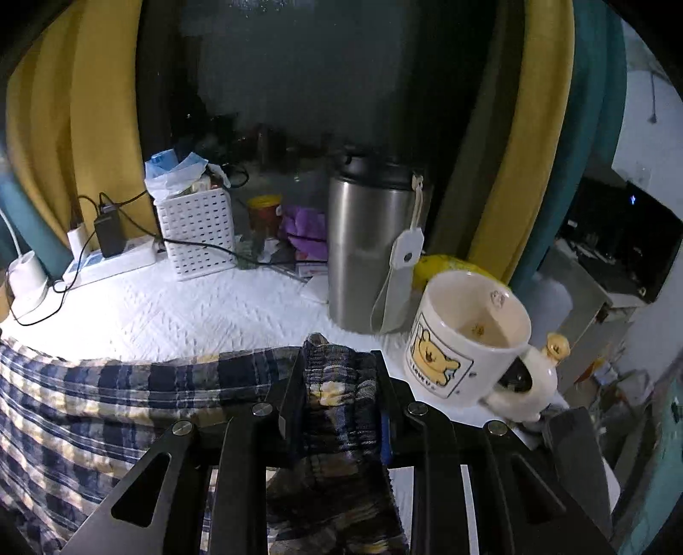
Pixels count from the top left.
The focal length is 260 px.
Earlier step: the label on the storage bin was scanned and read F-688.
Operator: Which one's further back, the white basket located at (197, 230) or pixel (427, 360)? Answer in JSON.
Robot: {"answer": "white basket located at (197, 230)"}
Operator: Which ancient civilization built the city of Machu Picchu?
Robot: Machu Picchu was built by the Inca.
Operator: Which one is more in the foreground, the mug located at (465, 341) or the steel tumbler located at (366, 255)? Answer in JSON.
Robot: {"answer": "mug"}
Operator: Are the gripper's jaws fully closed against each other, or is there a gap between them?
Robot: There is a gap between the jaws, with fabric in it.
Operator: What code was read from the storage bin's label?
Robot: The code on the storage bin's label was F-688.
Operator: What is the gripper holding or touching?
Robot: Plaid fabric
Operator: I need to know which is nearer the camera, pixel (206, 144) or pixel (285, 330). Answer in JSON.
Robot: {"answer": "pixel (285, 330)"}
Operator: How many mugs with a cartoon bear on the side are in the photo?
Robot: There is one mug with a cartoon bear on it.
